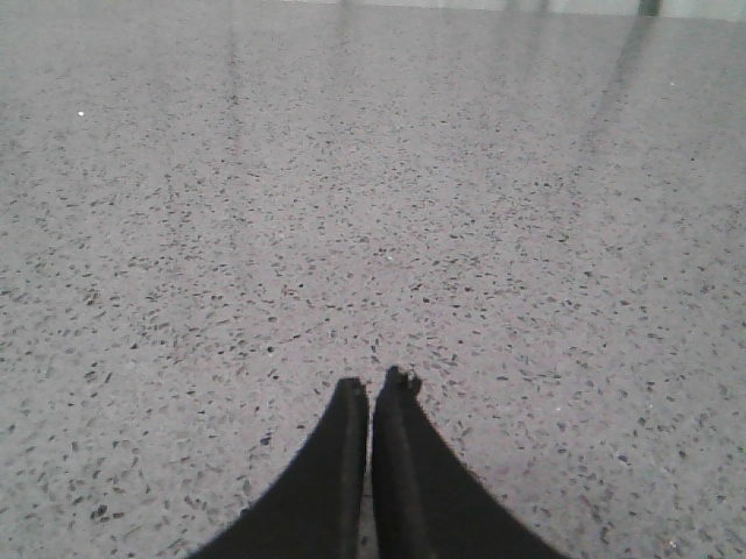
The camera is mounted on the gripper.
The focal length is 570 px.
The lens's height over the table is 5 inches.
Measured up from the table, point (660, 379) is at 0 inches.
